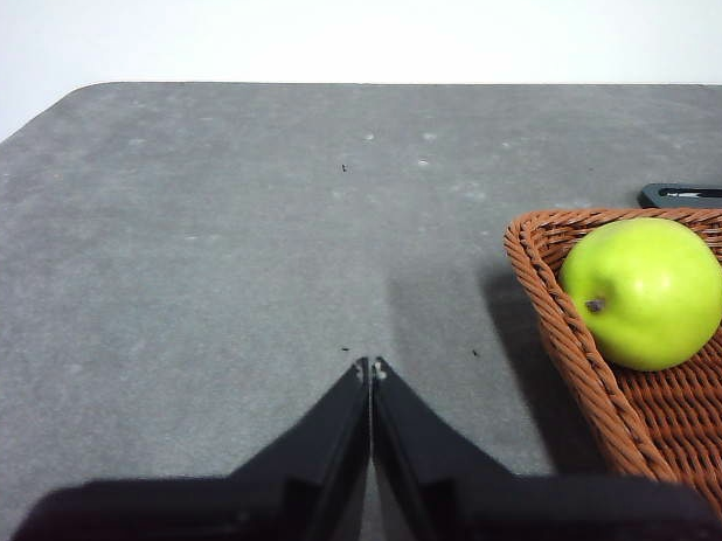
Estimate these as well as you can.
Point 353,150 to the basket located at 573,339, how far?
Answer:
376 mm.
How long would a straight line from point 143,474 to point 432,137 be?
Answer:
452 mm.
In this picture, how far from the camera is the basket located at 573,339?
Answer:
216 mm.
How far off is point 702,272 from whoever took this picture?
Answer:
234 mm.
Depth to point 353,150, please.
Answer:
546 mm.
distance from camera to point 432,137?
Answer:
580 mm.
